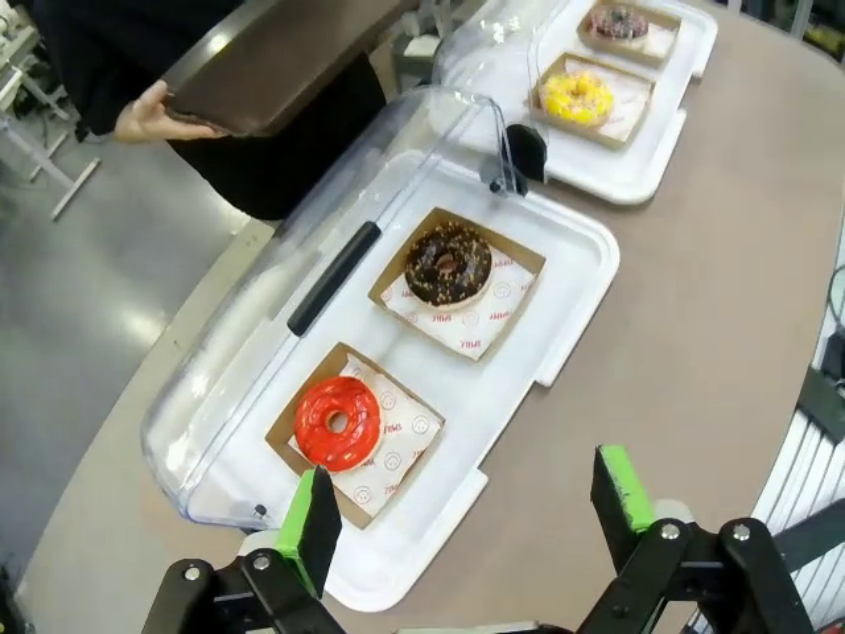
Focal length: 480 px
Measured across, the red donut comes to 0.08 m.
